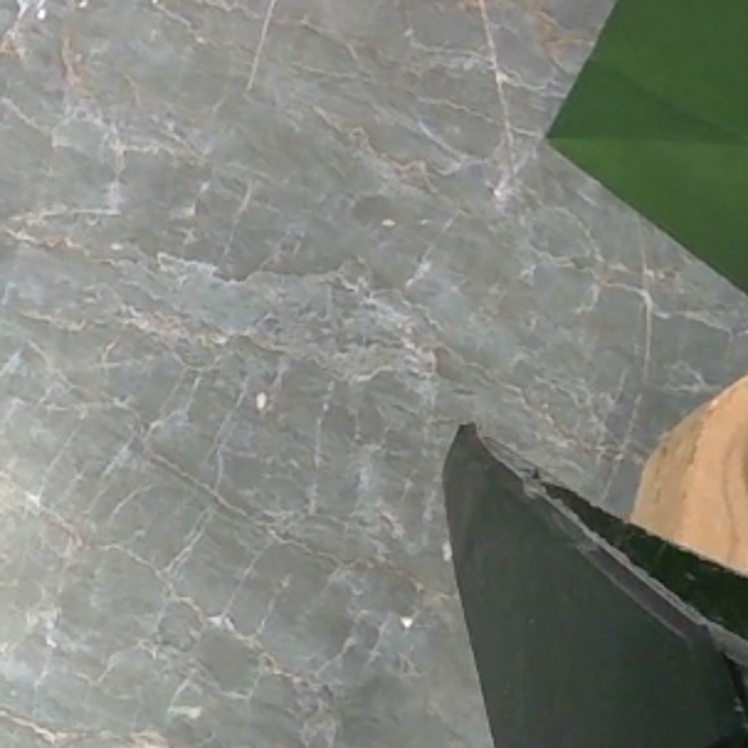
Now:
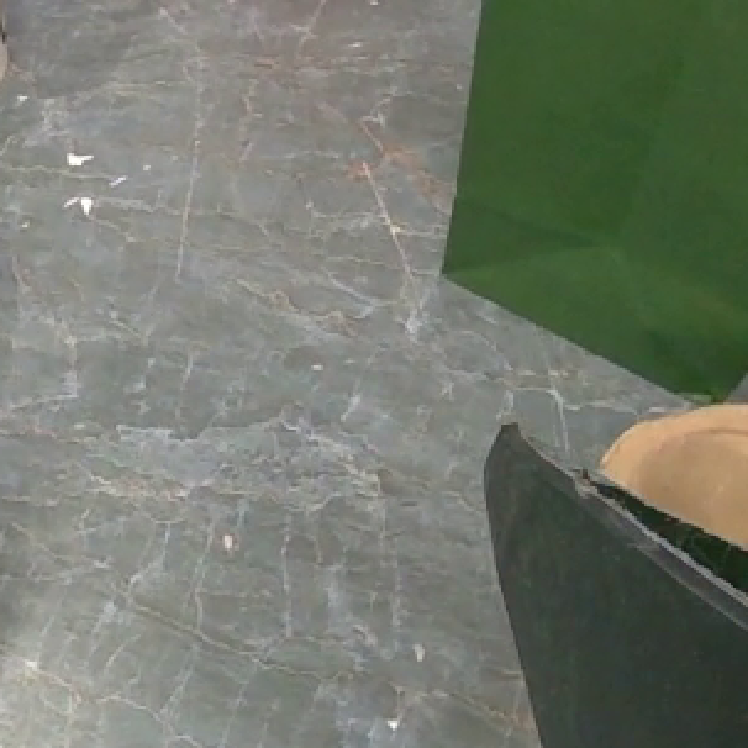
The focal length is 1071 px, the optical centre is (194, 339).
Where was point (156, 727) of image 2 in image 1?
[157, 584]
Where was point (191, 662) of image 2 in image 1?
[203, 523]
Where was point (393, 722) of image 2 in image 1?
[407, 619]
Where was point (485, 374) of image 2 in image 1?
[572, 260]
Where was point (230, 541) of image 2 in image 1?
[264, 401]
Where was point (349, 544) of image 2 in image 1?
[392, 424]
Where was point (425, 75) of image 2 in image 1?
out of view
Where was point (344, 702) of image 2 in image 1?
[359, 591]
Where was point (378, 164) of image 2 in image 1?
out of view
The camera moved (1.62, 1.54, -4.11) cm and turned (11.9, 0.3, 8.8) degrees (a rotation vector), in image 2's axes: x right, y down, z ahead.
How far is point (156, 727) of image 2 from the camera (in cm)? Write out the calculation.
Same point in image 1: (157, 584)
Lens distortion: small
With the camera's turn undone = (157, 584) rotated by (-11.9, -0.3, -8.8) degrees = (207, 836)
Disparity in y = 836 - 727 = 109 px
Pixels from centre = 836 - 339 = 497 px
Depth = (focal length × move down - pixels from centre × move ahead) / disparity = (1071 × 1.54 - 497 × (-4.11)) / 109 = (1649.34 - (-2042.67)) / 109 = 3692.01 / 109 = 33.9 cm
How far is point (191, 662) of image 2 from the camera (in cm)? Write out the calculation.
Same point in image 1: (203, 523)
Lens distortion: small
With the camera's turn undone = (203, 523) rotated by (-11.9, -0.3, -8.8) degrees = (245, 760)
Disparity in y = 760 - 662 = 98 px
Pixels from centre = 760 - 339 = 421 px
Depth = (focal length × move down - pixels from centre × move ahead) / disparity = (1071 × 1.54 - 421 × (-4.11)) / 98 = (1649.34 - (-1730.31)) / 98 = 3379.65 / 98 = 34.5 cm
